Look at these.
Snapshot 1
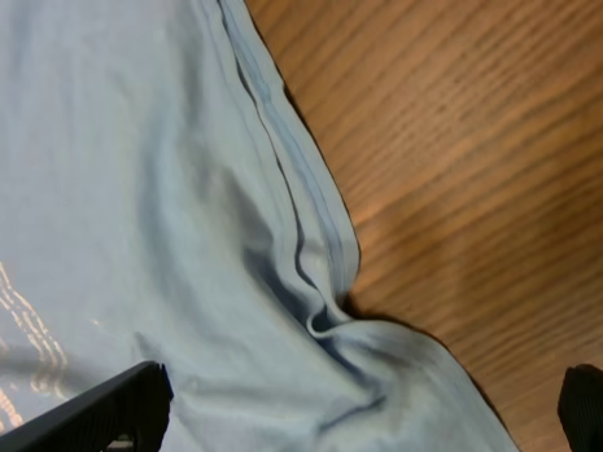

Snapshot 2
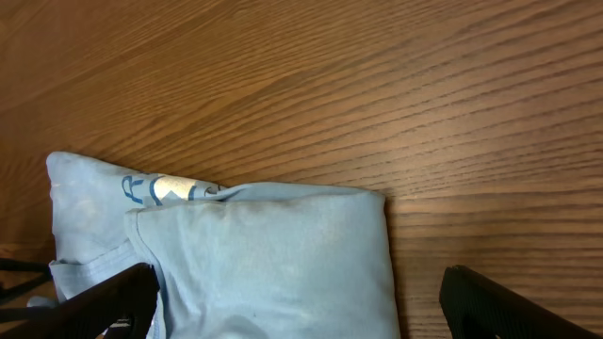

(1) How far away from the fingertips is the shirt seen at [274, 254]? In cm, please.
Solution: 14.5
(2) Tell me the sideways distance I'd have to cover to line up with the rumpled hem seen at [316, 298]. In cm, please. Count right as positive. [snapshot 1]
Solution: -2.5
